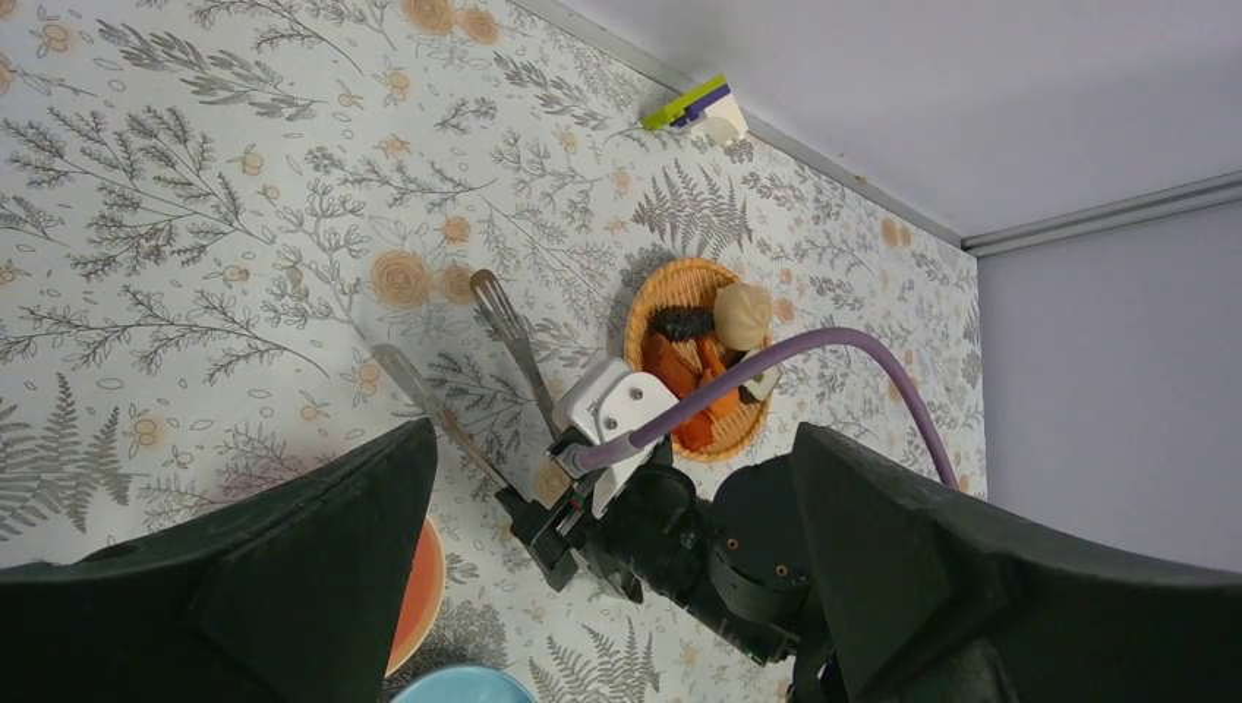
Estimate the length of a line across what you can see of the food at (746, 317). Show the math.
True size ≈ 4.9 cm
Opposite edges: (715, 317), (771, 317)
Size in the image = 771 - 715 = 56 px
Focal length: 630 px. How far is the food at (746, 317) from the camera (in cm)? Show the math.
Distance = focal length · true size / size in the image = 630 · 4.9 / 56 = 55.1 cm
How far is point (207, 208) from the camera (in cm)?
35.2
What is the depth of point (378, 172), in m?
0.415
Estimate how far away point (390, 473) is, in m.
0.120
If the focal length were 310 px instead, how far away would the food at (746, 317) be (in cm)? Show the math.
Distance = focal length · true size / size in the image = 310 · 4.9 / 56 = 27.1 cm
